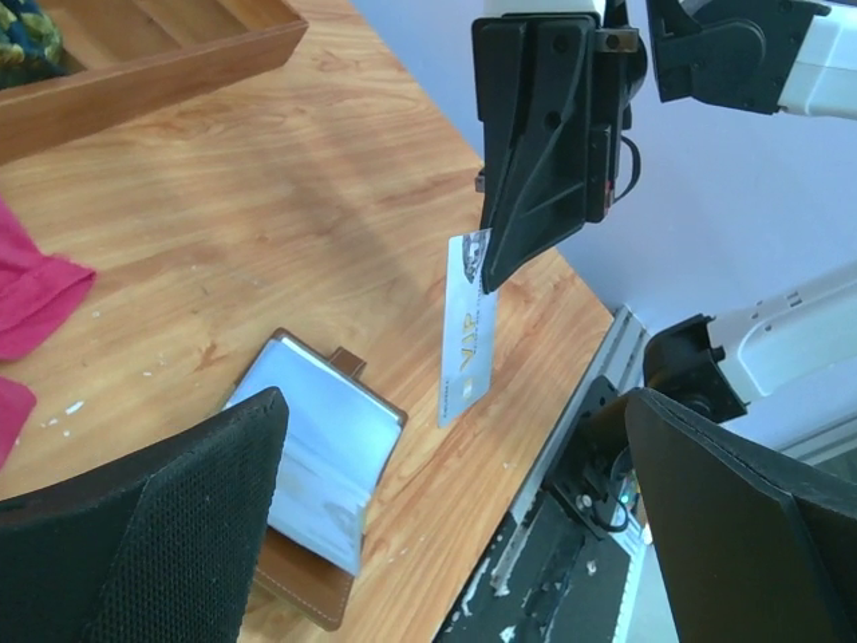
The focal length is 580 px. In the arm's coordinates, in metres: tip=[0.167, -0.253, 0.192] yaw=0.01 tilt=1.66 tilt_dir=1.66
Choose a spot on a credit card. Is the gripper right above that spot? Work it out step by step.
Credit card: at (469, 336)
Where the gripper would land: (188, 610)
Offset right in the picture ~ 0.044 m
Offset up in the picture ~ 0.093 m
Picture right, in the arm's axes = (cos(yaw), sin(yaw)) = (cos(0.01), sin(0.01)) = (1.000, 0.010)
Picture up, in the arm's axes = (-sin(yaw), cos(yaw)) = (-0.010, 1.000)
Move = offset right * picture right + offset up * picture up = 0.044 * (1.000, 0.010) + 0.093 * (-0.010, 1.000) = (0.043, 0.093) m
New position = tip + move = (0.167, -0.253) + (0.043, 0.093) = (0.210, -0.160) m
Distance to move = sqrt(0.043**2 + 0.093**2) = 0.102 m
Lined up (within 0.02 m)? 0.102 >= 0.02, so no
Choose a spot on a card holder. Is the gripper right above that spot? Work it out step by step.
Card holder: at (316, 449)
Where the gripper would land: (188, 610)
Offset right in the picture ~ 0.035 m
Offset up in the picture ~ 0.093 m
Picture right, in the arm's axes = (cos(yaw), sin(yaw)) = (cos(0.01), sin(0.01)) = (1.000, 0.010)
Picture up, in the arm's axes = (-sin(yaw), cos(yaw)) = (-0.010, 1.000)
Move = offset right * picture right + offset up * picture up = 0.035 * (1.000, 0.010) + 0.093 * (-0.010, 1.000) = (0.034, 0.093) m
New position = tip + move = (0.167, -0.253) + (0.034, 0.093) = (0.201, -0.160) m
Distance to move = sqrt(0.034**2 + 0.093**2) = 0.099 m
Lined up (within 0.02 m)? 0.099 >= 0.02, so no
